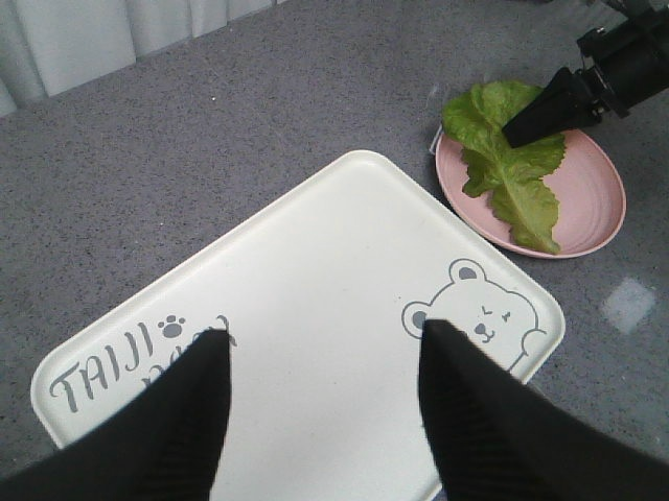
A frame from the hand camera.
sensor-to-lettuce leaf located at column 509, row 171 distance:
51cm
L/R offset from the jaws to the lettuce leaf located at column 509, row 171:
right by 19cm
